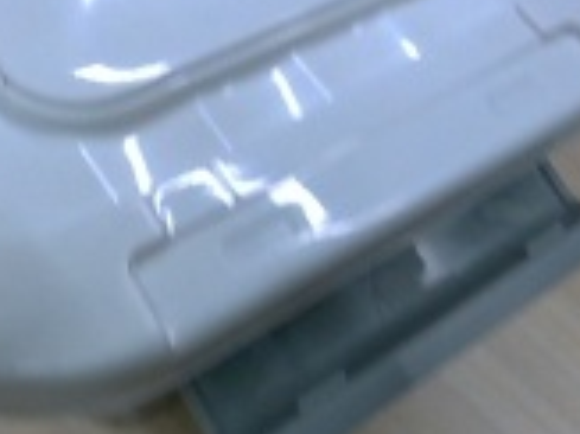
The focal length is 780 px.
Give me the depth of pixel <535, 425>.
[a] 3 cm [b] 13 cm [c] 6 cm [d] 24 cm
[d]

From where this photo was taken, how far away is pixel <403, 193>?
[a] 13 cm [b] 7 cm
[a]

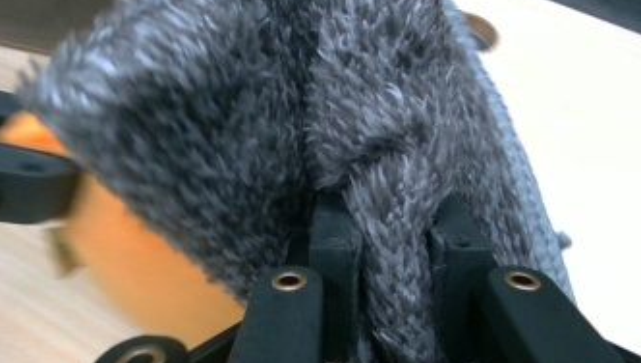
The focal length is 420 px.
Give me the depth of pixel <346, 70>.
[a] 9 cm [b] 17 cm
[a]

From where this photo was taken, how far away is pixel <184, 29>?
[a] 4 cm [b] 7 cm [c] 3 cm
[b]

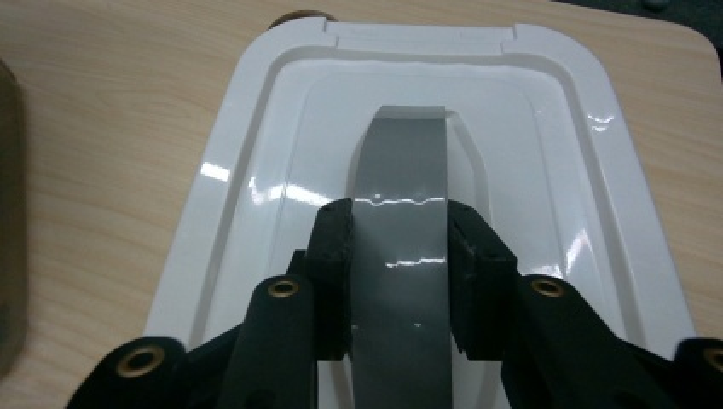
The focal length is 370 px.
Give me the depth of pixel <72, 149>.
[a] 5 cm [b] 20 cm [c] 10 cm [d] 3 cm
[b]

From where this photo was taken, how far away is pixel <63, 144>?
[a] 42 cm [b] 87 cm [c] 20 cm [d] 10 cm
[c]

